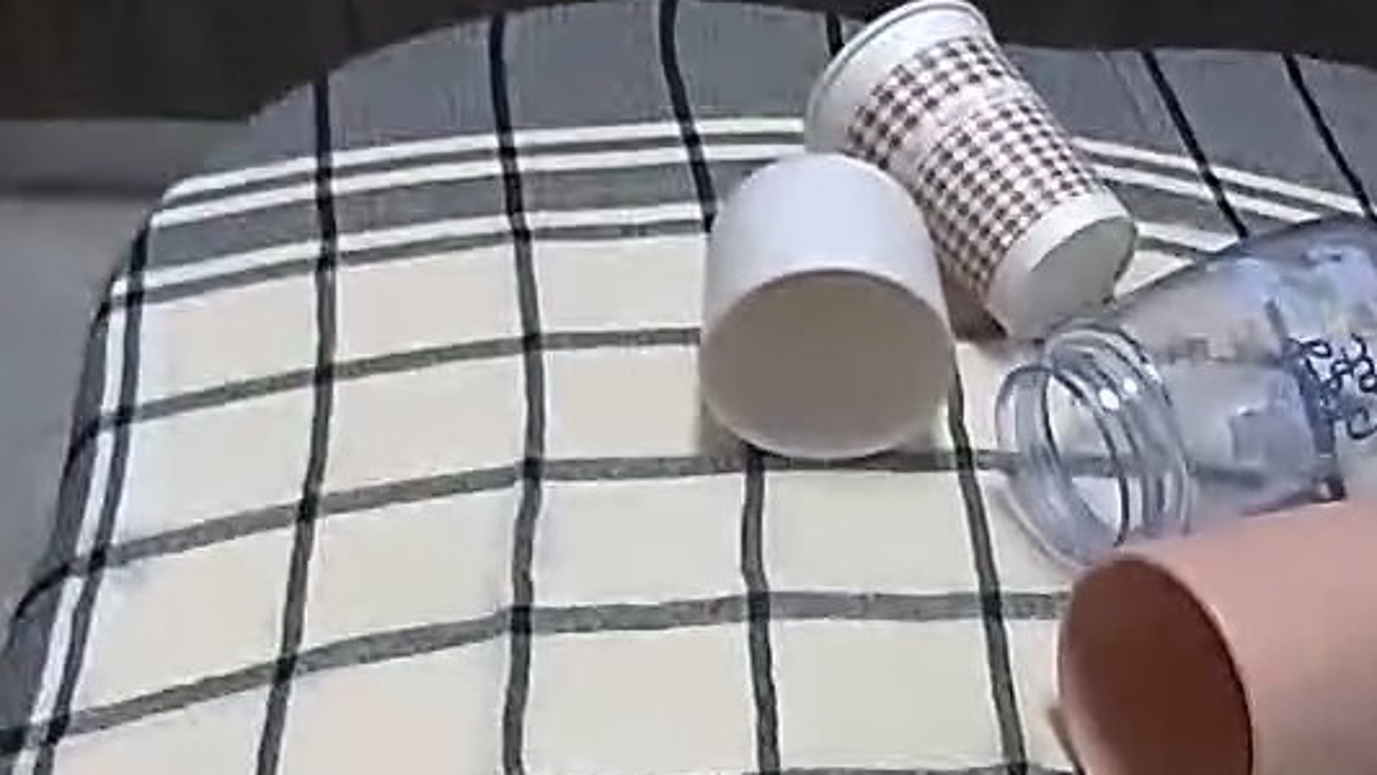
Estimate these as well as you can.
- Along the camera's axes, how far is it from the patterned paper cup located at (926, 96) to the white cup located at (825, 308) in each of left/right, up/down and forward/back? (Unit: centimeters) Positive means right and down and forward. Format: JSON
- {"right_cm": -4.0, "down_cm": 7.3, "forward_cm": -5.6}
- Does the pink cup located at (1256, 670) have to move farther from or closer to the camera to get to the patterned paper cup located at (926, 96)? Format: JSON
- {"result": "farther"}
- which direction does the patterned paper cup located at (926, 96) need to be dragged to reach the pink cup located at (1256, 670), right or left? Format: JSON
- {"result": "right"}
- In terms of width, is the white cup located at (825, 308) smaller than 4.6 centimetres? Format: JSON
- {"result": false}
